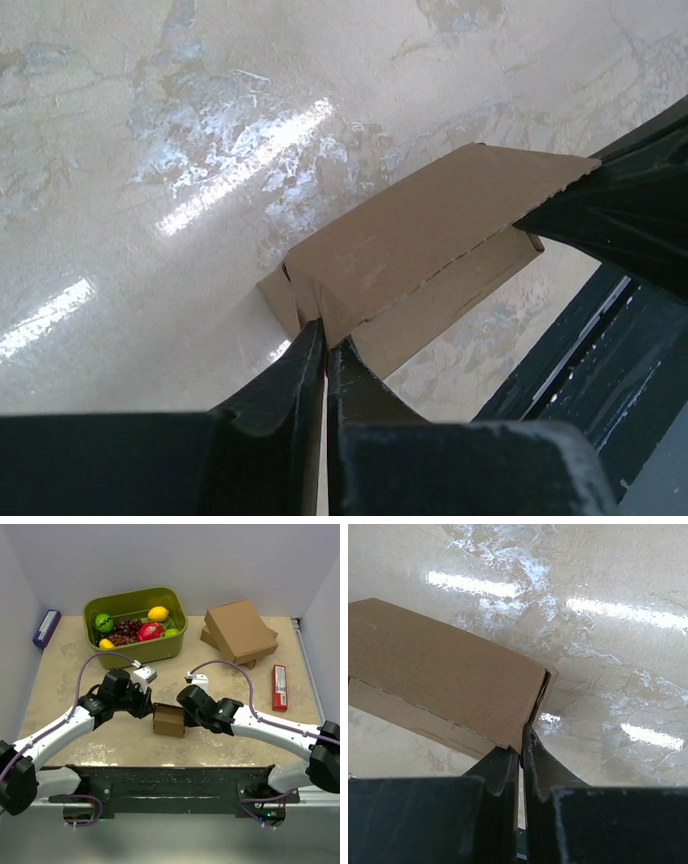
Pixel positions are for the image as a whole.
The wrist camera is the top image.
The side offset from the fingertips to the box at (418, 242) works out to 0.030 metres right.
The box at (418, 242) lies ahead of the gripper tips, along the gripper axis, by 0.015 metres.
